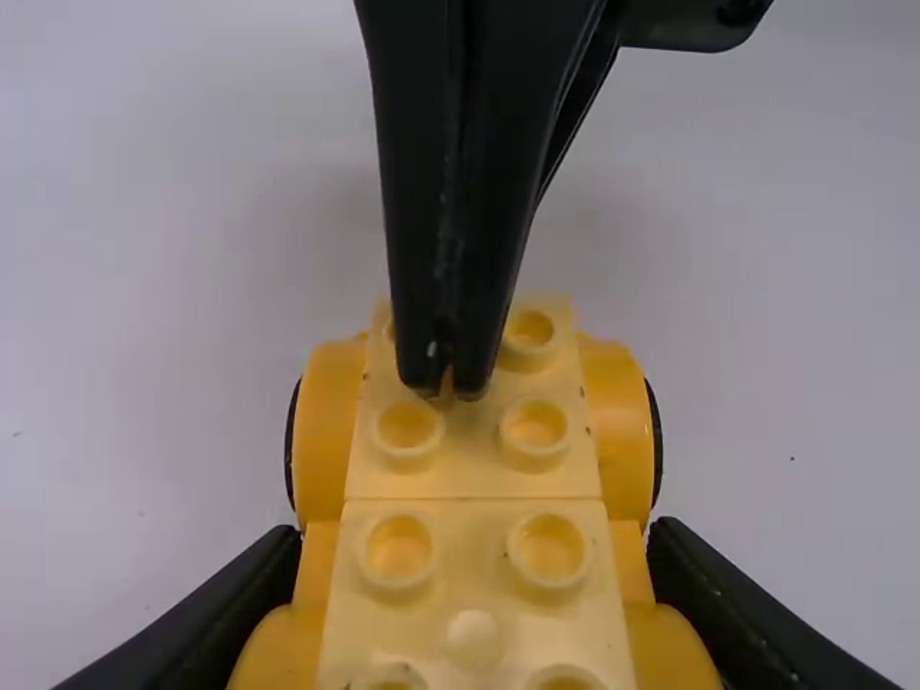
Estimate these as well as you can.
The curved yellow block seen at column 614, row 381 sits 1.5 inches from the gripper's fingertips.
